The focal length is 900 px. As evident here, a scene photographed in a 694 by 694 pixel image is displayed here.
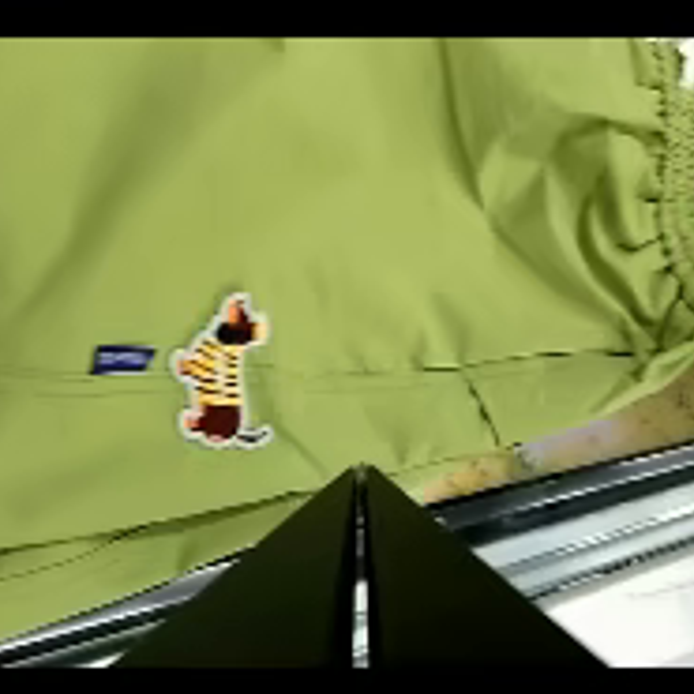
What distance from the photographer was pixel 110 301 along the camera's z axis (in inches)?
13.74

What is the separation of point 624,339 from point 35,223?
335mm

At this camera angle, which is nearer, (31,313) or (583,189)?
(31,313)

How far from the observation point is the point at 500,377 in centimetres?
46.9

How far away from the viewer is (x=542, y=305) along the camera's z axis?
18.96 inches

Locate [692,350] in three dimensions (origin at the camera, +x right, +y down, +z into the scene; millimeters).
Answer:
(202, 2, 530)

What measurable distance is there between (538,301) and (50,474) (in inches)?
10.53

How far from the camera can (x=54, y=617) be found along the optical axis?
1.134 ft

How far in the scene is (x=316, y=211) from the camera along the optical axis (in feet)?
1.309

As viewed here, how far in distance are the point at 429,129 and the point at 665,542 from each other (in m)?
0.296

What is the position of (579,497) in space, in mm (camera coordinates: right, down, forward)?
(132, 85, 511)

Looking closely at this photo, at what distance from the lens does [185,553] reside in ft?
1.229

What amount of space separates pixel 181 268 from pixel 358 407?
0.110m

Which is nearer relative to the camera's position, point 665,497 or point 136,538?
point 136,538

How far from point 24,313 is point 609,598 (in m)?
0.367

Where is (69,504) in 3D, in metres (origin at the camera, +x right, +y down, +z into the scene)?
(-0.105, 0.060, 0.339)

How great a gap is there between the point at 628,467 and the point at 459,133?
0.743 feet

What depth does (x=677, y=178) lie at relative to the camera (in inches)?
20.60

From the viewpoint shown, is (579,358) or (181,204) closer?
(181,204)

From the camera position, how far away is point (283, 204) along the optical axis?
38.8cm

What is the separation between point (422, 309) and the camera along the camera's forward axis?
438 millimetres
